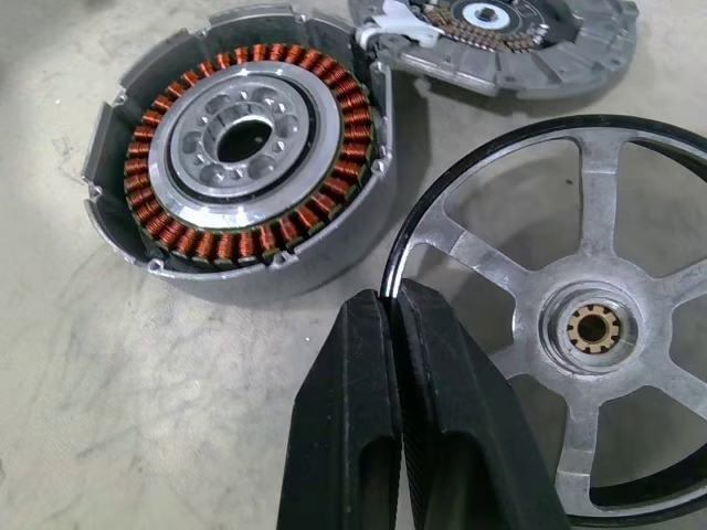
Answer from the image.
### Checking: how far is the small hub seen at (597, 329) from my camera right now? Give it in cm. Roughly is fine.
9 cm

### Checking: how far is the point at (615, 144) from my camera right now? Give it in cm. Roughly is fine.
10 cm

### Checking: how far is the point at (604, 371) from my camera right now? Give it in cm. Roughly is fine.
9 cm

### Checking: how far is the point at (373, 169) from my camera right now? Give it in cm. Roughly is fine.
10 cm

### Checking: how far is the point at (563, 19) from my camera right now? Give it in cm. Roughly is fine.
14 cm

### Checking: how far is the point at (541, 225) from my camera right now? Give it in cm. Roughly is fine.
12 cm

